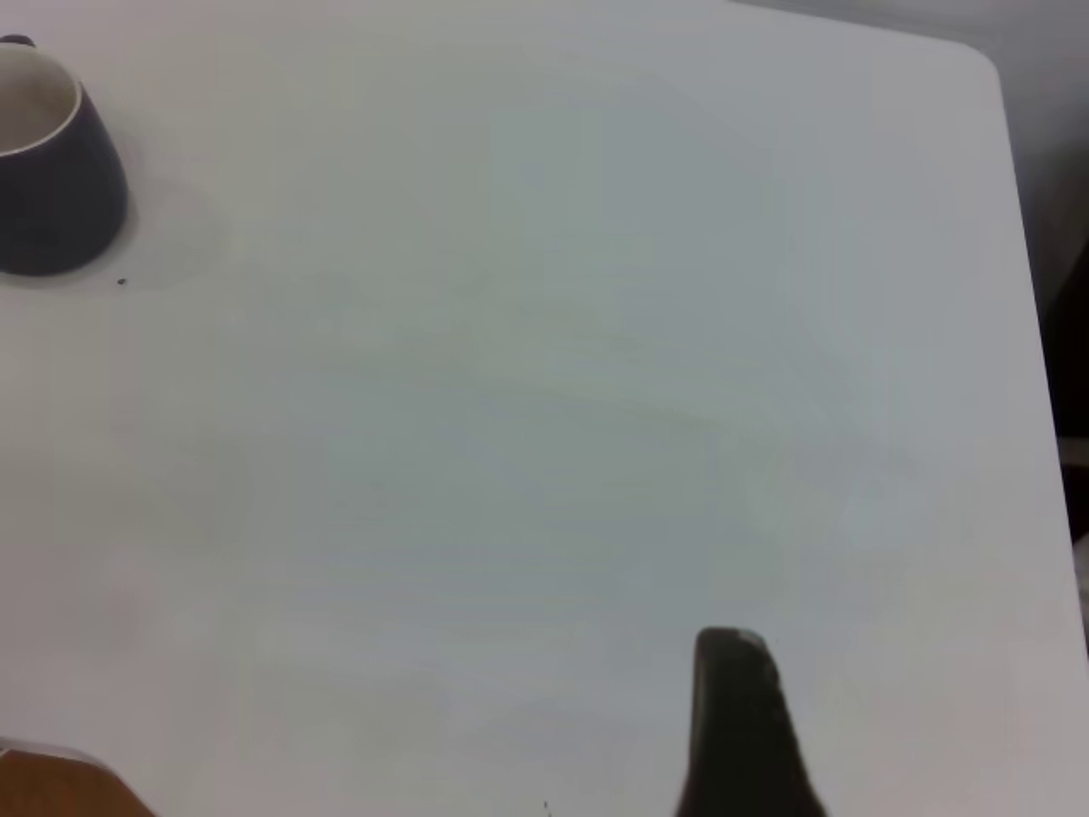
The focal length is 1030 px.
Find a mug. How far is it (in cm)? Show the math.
Location: (62, 177)
Endpoints: (63, 67), (63, 271)
Span in pixels = 271 − 67 = 204 px
Real span ≈ 10.2 cm
Depth = focal length × real span ÷ span in pixels = 1030 × 10.2 ÷ 204 = 51.5 cm
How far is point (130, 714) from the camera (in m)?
0.444
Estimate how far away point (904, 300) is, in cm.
59.4
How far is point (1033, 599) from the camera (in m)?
0.513
